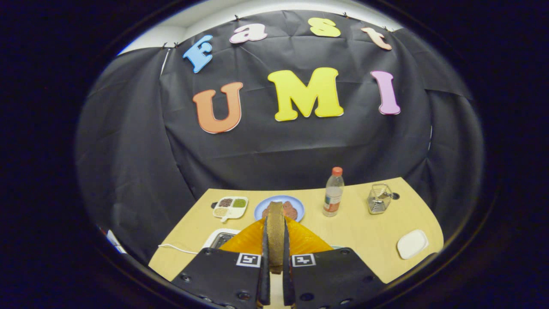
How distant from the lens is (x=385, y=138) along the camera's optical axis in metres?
0.632

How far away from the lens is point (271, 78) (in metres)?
0.603

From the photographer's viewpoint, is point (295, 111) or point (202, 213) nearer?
point (202, 213)

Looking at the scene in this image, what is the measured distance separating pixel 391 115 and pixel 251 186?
0.993m

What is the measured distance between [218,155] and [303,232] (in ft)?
2.501

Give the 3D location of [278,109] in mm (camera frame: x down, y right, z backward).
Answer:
(-279, -2, -675)

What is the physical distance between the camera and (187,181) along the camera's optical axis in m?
0.796

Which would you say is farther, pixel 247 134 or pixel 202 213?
pixel 247 134

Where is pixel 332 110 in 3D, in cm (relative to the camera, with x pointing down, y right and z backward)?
(-27.2, 27.6, -63.8)

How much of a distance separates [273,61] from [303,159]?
64.6cm

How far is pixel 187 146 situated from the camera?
0.720 m

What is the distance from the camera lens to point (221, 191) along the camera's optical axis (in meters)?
0.735

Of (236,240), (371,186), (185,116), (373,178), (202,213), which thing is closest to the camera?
(236,240)

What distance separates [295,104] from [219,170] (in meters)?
0.617

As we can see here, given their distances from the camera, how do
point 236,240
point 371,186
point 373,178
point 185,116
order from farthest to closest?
point 373,178 → point 185,116 → point 371,186 → point 236,240

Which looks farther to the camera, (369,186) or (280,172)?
(280,172)

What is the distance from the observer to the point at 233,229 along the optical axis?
1.470 ft

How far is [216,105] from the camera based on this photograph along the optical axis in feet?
2.204

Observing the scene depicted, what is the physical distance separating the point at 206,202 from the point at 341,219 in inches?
25.72

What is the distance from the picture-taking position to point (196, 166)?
792 mm

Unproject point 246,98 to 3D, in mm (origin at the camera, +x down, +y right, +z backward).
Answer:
(-355, -168, -659)

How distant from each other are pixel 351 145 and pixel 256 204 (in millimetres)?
601

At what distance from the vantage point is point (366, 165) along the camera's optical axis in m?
0.716
